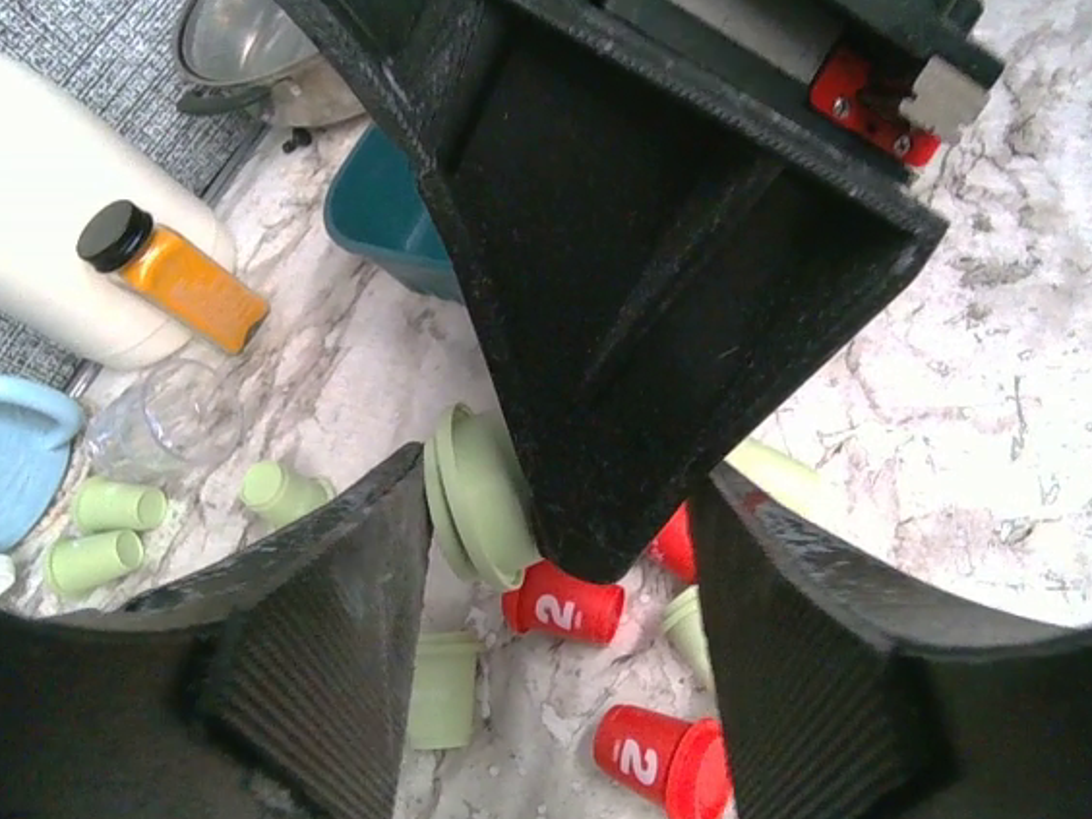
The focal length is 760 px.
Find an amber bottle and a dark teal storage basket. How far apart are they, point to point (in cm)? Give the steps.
Amber bottle: pixel (157, 262), depth ≈ 43.1 cm
Dark teal storage basket: pixel (378, 217), depth ≈ 44.8 cm
Offset in the image plane ≈ 12.6 cm
Depth offset = 44.8 − 43.1 = 1.7 cm
Total distance = √(offset in the image plane² + depth offset²) = √(12.6² + 1.7²) = 12.7 cm
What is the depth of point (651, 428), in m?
0.121
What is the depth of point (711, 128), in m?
0.098
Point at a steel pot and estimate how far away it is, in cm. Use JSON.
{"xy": [244, 57], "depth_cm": 60.6}
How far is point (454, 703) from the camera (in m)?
0.297
